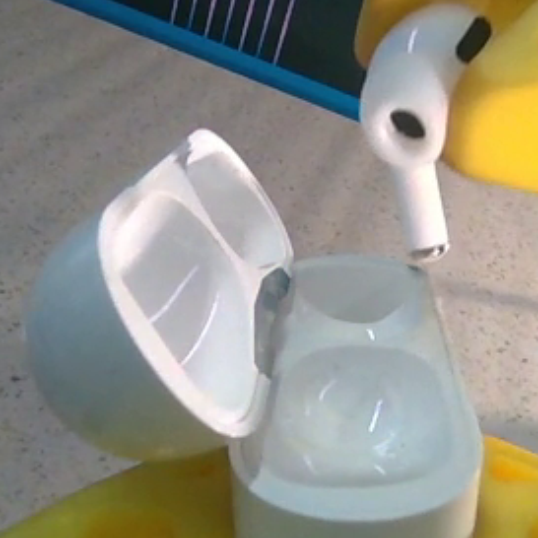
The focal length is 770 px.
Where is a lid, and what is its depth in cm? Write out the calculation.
Position in the image: (156, 304)
Edges: (96, 221), (258, 419)
Apparent span = √((258 - 96)² + (419 - 221)²) = 256 px
True span ≈ 2.1 cm
Distance from the camera = focal length × true span / apparent span = 770 × 2.1 / 256 = 6.3 cm
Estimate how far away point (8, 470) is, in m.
0.308
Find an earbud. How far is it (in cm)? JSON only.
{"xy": [418, 62], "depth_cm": 8.4}
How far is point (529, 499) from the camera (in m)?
0.070
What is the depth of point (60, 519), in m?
0.066
